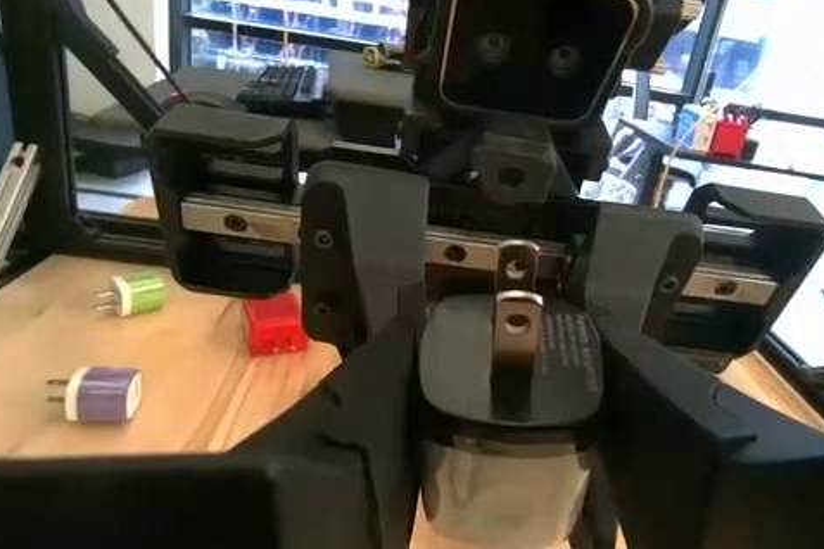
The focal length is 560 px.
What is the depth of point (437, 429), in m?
0.084
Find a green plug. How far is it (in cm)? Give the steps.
Pixel: (140, 294)
Edge pixels: (99, 300), (164, 289)
Size in the image = √((164 - 99)² + (300 - 289)²) = 66 px
True size ≈ 5.9 cm
Distance from the camera = focal length × true size / size in the image = 560 × 5.9 / 66 = 50.1 cm
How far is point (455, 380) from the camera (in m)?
0.088
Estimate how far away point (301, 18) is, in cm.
328.9
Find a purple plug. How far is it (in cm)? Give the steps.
Pixel: (99, 394)
Edge pixels: (95, 366), (95, 422)
Size in the image = 422 - 366 = 56 px
True size ≈ 3.4 cm
Distance from the camera = focal length × true size / size in the image = 560 × 3.4 / 56 = 34.0 cm
